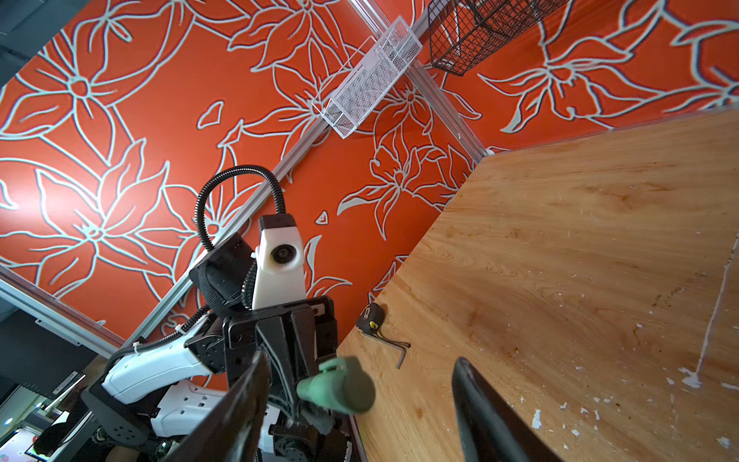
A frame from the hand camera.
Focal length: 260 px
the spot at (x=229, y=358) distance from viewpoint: 22.2 cm
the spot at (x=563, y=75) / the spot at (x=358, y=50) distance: 50.0 cm
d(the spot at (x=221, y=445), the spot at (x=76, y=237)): 81.8 cm
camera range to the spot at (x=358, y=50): 73.5 cm
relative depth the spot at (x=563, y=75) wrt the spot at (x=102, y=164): -8.6 cm
